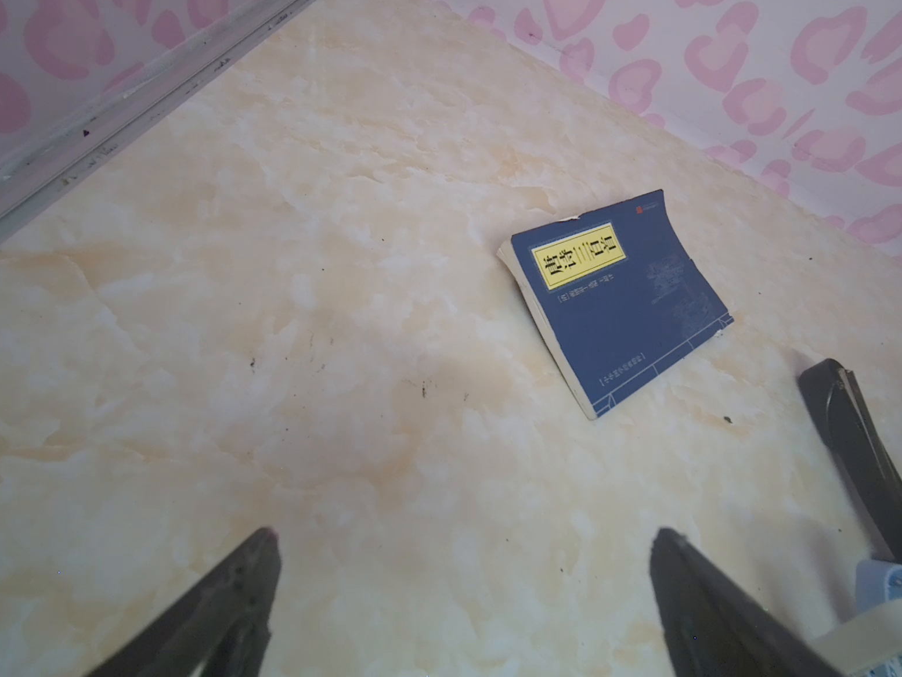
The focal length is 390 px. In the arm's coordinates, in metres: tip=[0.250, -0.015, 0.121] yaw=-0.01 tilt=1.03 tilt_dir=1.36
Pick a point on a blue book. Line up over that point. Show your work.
Blue book: at (624, 305)
Going straight down, the gripper lands at: (383, 565)
Error right in the image: about 0.166 m
Error up in the image: about 0.161 m
Image right, in the arm's axes = (cos(yaw), sin(yaw)) = (cos(-0.01), sin(-0.01)) = (1.000, -0.010)
Image up, in the arm's axes = (-sin(yaw), cos(yaw)) = (0.010, 1.000)
Move = error right * image right + error up * image up = 0.166 * (1.000, -0.010) + 0.161 * (0.010, 1.000) = (0.168, 0.159) m
Goal = tip + move = (0.250, -0.015) + (0.168, 0.159) = (0.418, 0.144) m
Length of the move = sqrt(0.168^2 + 0.159^2) = 0.231 m
Lined up already (within 0.02 m)? 0.231 >= 0.02, so no
